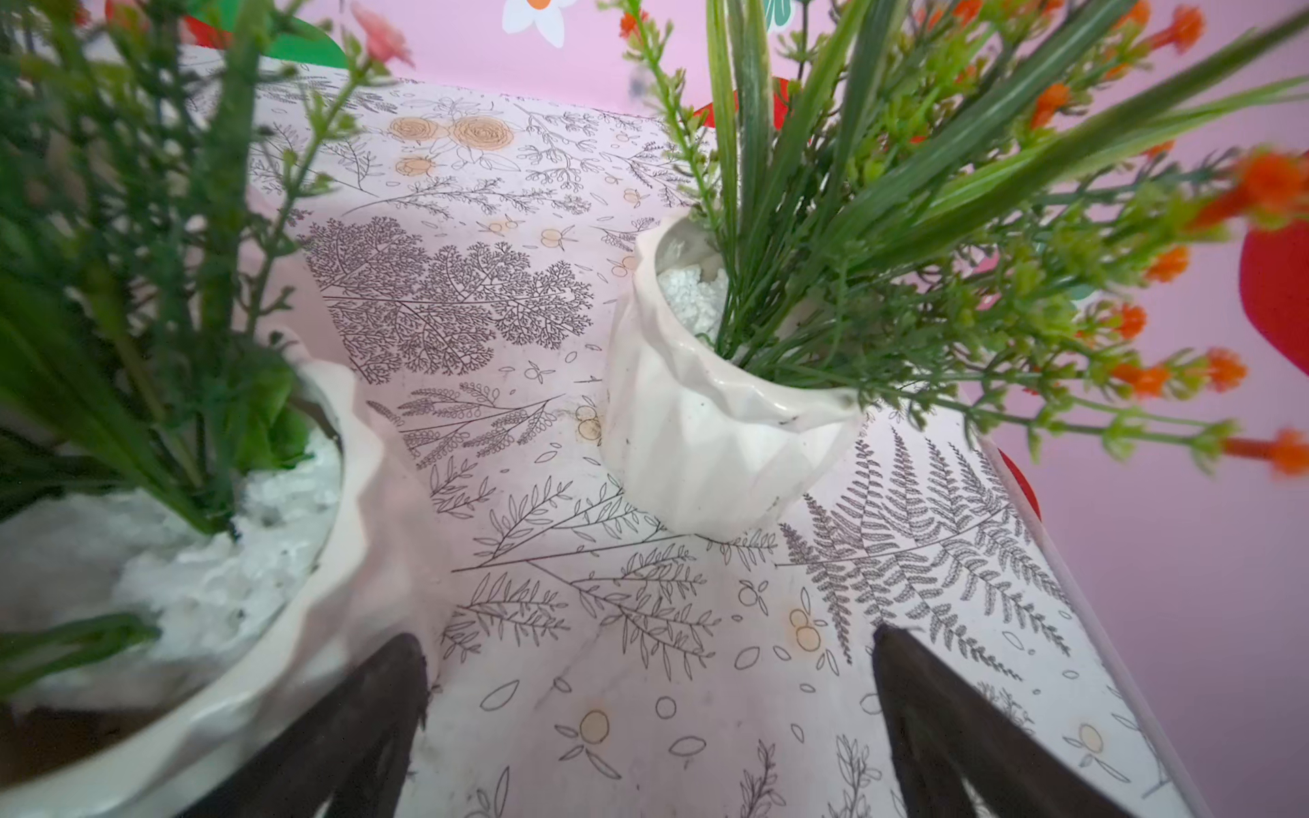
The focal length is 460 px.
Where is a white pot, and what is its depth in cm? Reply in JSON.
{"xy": [716, 444], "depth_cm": 13.1}
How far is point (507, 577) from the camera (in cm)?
15.7
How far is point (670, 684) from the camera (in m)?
0.149
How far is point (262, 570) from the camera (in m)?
0.092
